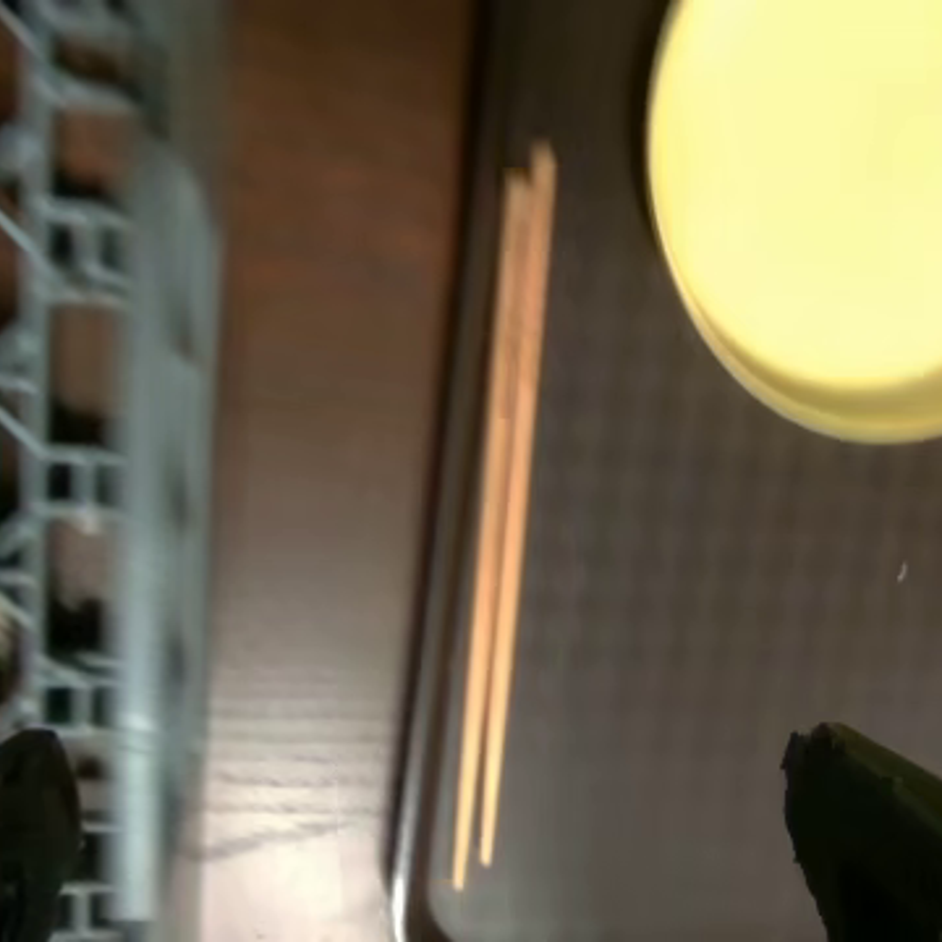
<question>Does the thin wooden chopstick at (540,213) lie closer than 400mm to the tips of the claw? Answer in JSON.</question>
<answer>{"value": true}</answer>
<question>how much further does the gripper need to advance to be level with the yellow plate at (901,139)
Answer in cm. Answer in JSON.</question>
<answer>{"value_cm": 23.5}</answer>
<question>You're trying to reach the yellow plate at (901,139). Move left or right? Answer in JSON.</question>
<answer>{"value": "right"}</answer>
